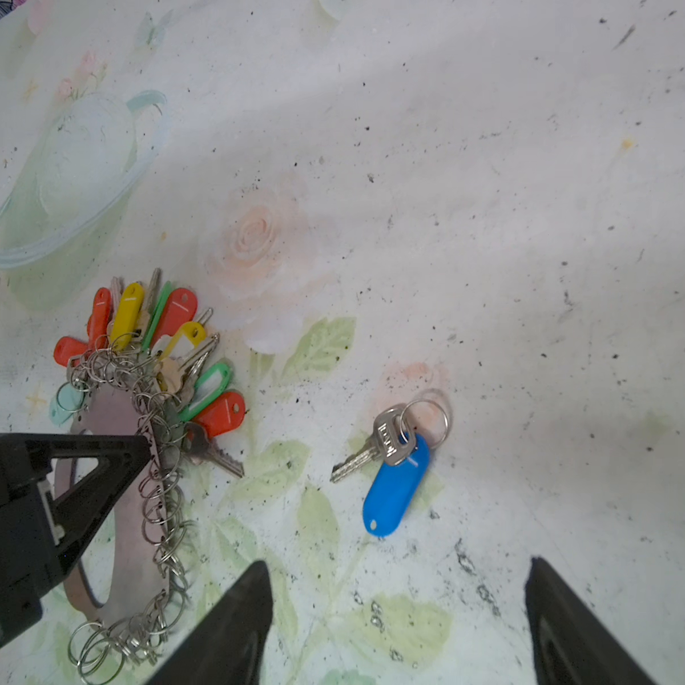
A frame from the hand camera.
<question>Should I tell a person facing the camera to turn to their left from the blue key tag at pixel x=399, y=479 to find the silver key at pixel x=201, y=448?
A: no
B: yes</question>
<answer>A</answer>
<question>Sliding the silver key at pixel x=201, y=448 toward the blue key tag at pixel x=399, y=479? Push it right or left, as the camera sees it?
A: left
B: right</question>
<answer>B</answer>
